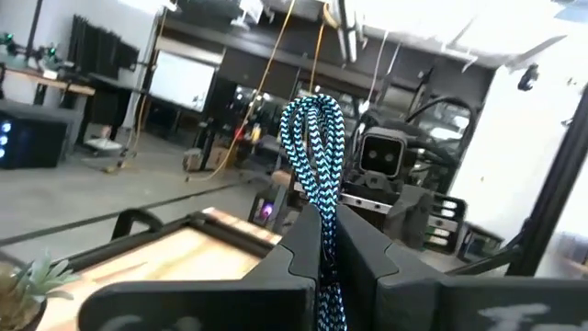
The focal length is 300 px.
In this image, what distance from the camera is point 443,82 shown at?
446.4 cm

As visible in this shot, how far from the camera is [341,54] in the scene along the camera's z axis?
4511 mm

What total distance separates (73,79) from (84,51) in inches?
35.82

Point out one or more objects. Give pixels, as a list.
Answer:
- teal cable (315, 146)

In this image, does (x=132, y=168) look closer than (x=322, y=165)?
No

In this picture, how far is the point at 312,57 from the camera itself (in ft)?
14.980

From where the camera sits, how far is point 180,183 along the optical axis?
3.817 m

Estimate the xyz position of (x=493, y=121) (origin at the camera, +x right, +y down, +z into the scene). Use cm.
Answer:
(282.3, -66.7, 423.3)

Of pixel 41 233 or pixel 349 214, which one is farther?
pixel 41 233

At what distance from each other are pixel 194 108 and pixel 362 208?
14.982 ft

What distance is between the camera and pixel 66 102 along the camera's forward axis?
307.0cm

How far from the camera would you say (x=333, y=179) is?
10.3 centimetres

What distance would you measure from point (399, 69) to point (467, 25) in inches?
41.04

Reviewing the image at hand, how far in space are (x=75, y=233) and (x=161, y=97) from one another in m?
3.018

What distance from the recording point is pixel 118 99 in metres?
3.798

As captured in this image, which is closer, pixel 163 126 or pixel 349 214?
pixel 349 214

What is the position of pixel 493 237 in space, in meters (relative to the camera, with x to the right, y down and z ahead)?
(2.791, 0.983, 4.182)

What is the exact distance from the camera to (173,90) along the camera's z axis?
14.767 feet
